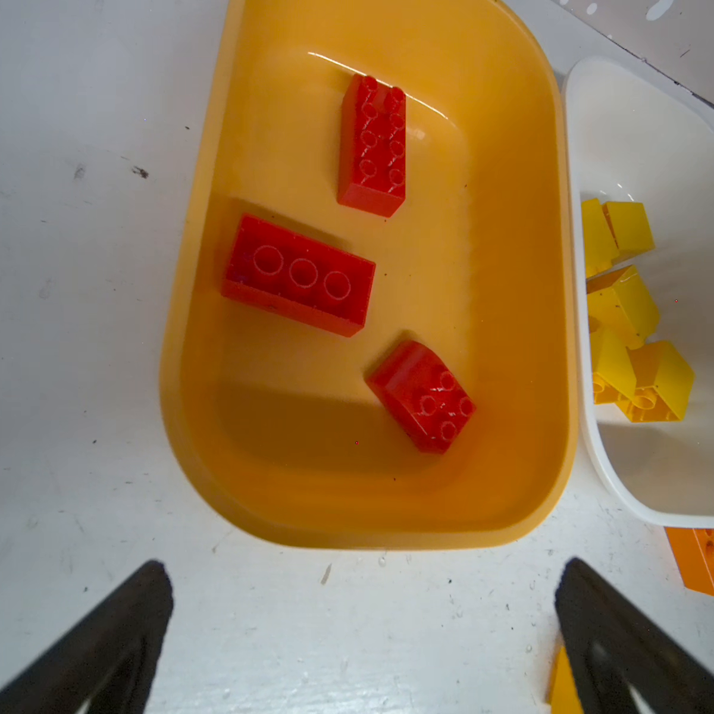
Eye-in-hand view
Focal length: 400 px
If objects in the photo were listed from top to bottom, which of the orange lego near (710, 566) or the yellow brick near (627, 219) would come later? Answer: The orange lego.
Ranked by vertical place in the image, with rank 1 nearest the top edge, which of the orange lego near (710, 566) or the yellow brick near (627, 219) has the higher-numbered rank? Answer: The orange lego.
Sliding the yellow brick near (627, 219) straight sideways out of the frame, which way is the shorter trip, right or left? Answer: Right.
